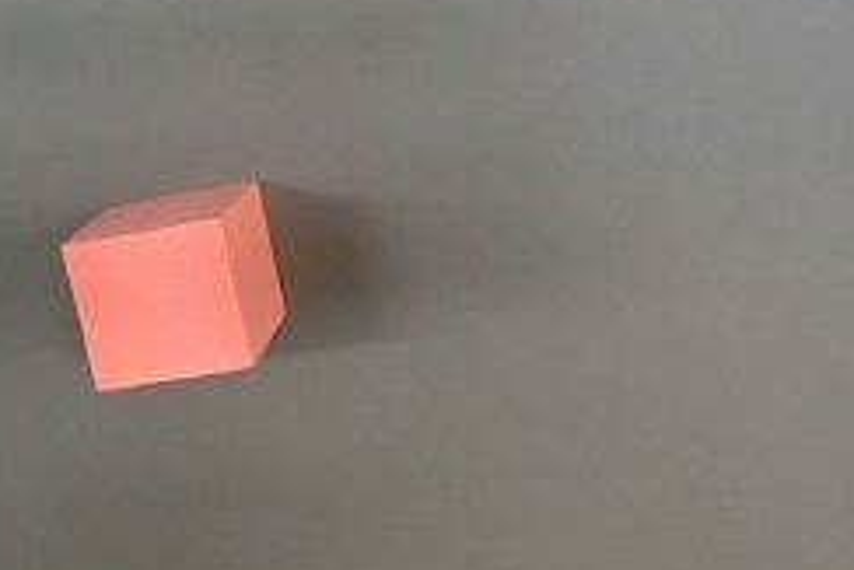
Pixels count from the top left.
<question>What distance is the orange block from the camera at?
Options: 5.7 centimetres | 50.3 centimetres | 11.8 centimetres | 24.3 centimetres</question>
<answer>50.3 centimetres</answer>
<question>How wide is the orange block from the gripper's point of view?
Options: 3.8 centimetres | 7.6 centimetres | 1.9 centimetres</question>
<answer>7.6 centimetres</answer>
